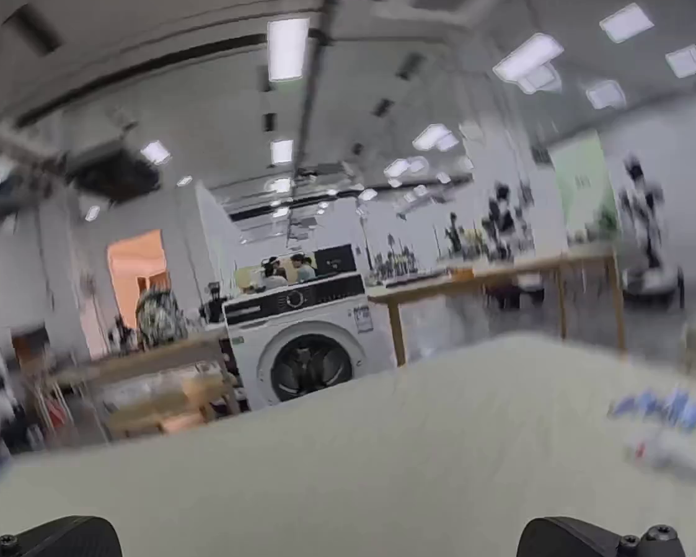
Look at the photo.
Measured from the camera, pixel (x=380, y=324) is 152 centimetres away.
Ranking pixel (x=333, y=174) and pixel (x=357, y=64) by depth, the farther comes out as pixel (x=333, y=174).
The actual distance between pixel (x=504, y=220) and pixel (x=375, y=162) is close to 502 centimetres.
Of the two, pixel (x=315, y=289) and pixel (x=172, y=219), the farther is pixel (x=172, y=219).
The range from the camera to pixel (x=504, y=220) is 408 centimetres.
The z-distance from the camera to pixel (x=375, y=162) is 848 centimetres.
